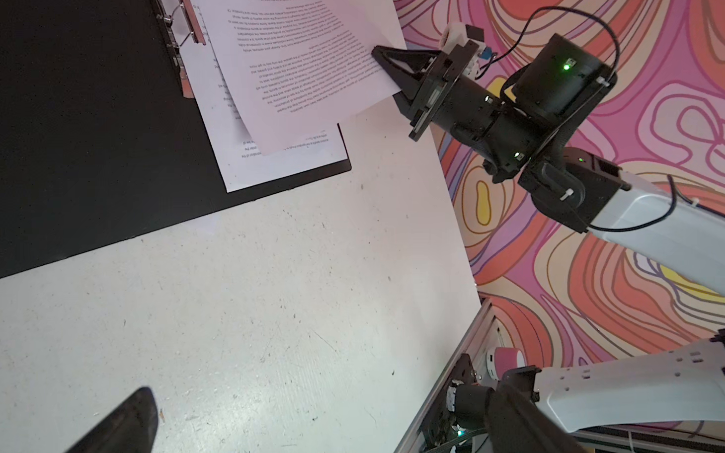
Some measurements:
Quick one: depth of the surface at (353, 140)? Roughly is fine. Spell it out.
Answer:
fifty centimetres
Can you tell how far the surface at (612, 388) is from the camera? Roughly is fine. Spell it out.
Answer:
forty-three centimetres
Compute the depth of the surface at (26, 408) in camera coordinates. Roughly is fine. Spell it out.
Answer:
eighteen centimetres
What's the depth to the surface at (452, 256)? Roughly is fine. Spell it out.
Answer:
seventy-one centimetres
